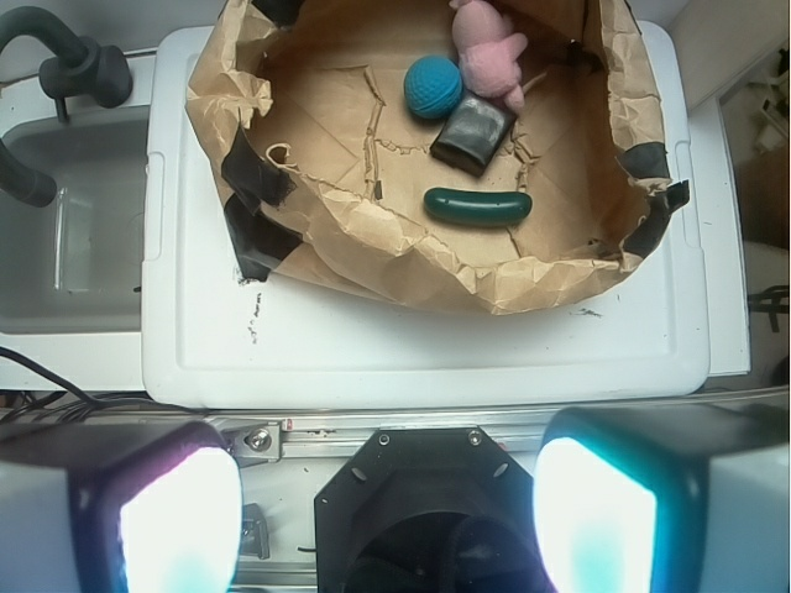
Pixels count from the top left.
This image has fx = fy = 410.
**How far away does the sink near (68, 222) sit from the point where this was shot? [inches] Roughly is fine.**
13 inches

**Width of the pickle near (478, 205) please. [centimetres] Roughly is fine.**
2 centimetres

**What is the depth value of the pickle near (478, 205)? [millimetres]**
276 millimetres

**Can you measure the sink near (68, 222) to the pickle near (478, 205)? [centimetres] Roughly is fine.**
33 centimetres

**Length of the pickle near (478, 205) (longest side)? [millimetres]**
71 millimetres

